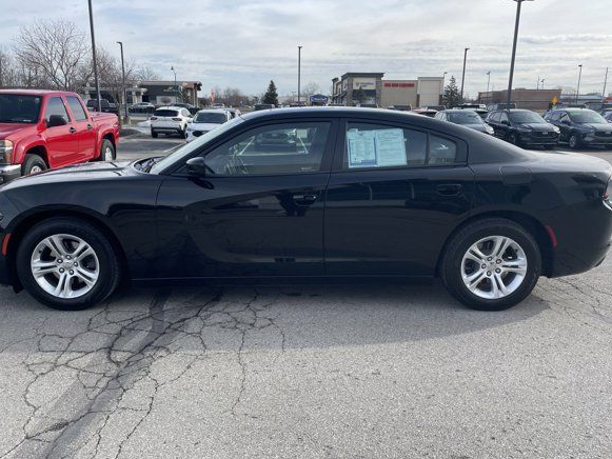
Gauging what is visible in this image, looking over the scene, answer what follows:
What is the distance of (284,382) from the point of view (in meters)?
3.10

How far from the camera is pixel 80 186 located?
3.96 meters

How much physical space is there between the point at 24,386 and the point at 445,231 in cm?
309

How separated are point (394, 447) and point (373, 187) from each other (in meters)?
2.01

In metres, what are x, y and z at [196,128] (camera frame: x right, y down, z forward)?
(-3.91, -3.59, 18.33)

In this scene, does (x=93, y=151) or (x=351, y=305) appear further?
(x=93, y=151)

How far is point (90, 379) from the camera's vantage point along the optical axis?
3084mm

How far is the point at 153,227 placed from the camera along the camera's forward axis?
155 inches

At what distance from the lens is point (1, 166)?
7.58 meters

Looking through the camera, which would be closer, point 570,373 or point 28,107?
point 570,373

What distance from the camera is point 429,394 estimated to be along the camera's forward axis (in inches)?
118

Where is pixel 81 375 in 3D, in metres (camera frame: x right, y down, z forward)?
(-1.37, 0.89, 3.13)

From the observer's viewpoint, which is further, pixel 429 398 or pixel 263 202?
pixel 263 202

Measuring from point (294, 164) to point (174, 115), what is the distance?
22.3 m

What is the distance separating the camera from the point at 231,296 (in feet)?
14.5

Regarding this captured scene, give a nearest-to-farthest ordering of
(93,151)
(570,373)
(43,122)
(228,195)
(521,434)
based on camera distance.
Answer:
(521,434) → (570,373) → (228,195) → (43,122) → (93,151)

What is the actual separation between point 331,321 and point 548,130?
18.8 m

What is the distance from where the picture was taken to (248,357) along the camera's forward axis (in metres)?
3.39

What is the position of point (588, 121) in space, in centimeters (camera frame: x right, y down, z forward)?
(1156, -443, 2134)

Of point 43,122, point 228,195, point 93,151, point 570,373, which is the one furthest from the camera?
point 93,151

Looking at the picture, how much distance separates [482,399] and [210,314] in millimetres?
2091

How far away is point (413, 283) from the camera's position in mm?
4251

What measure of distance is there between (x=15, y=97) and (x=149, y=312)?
6685 mm
